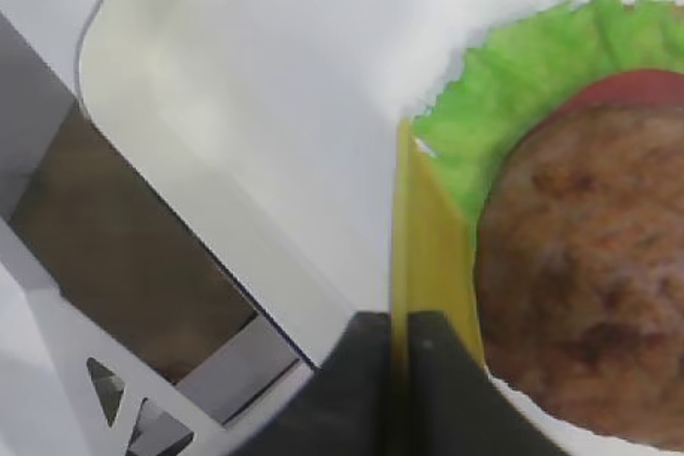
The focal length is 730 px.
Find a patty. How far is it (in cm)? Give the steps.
Position in the image: (662, 254)
Opposite edges: (650, 444), (673, 109)
Span in pixels = √((673 - 650)² + (444 - 109)²) = 336 px
Real span ≈ 8.5 cm
Distance = focal length × real span / span in pixels = 730 × 8.5 / 336 = 18.5 cm
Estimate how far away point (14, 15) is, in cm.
32.5
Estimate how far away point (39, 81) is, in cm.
136.1
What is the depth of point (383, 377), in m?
0.099
